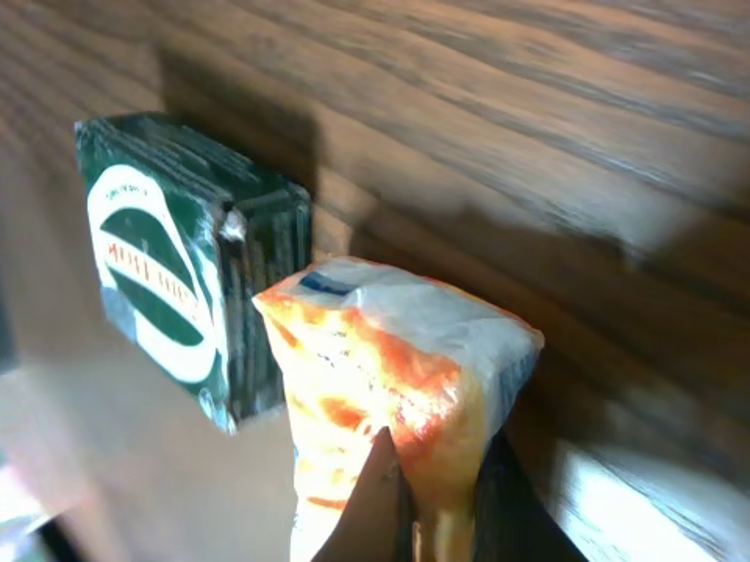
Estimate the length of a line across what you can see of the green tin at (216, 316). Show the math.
True size ≈ 7.7 cm
Edge pixels: (184, 126), (235, 428)
Size in the image = √((235 − 184)² + (428 − 126)²) = 306 px
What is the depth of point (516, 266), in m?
0.090
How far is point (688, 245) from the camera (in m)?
0.072
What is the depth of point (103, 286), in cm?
14.5
